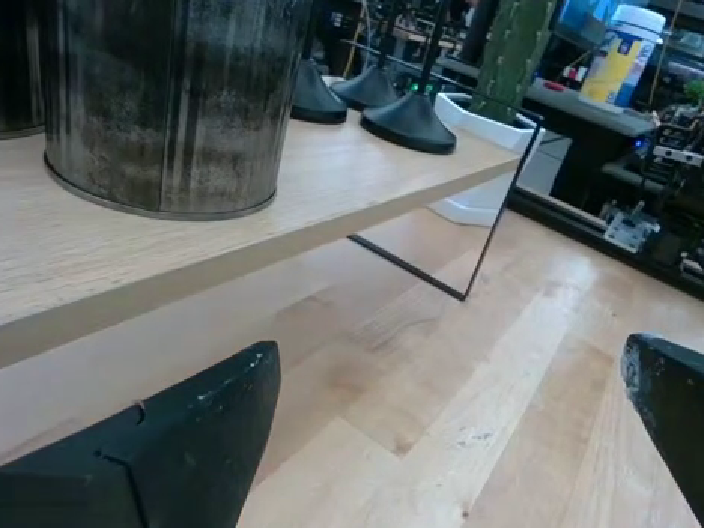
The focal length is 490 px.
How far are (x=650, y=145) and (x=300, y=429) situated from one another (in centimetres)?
45.8

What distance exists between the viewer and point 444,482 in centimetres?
27.2

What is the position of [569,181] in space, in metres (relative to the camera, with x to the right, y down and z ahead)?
(0.480, -0.182, 1.029)

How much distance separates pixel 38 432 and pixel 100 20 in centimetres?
20.4

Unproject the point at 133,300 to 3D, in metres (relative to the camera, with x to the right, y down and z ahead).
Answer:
(-0.055, 0.009, 0.129)

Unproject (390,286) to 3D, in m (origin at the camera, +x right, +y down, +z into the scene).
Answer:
(0.036, 0.021, 0.448)

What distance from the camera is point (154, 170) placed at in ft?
0.48

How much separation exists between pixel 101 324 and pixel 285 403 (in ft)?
0.61

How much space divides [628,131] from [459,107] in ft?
1.86

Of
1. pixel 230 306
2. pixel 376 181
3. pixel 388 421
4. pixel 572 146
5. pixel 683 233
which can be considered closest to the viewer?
pixel 376 181

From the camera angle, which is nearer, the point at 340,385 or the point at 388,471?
the point at 388,471

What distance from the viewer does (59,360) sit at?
28.9cm

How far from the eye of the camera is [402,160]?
11.03 inches

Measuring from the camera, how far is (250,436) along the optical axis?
0.09m

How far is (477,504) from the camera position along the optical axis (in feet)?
0.86

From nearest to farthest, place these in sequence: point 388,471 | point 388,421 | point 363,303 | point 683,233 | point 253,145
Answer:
1. point 253,145
2. point 388,471
3. point 388,421
4. point 363,303
5. point 683,233

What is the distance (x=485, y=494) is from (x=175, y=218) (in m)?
0.23

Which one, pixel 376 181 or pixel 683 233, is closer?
pixel 376 181

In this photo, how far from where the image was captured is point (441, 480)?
273mm

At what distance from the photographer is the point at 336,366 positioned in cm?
33.6

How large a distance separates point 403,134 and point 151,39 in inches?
7.60

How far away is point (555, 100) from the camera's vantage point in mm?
1013

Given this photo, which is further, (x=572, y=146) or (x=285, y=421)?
(x=572, y=146)
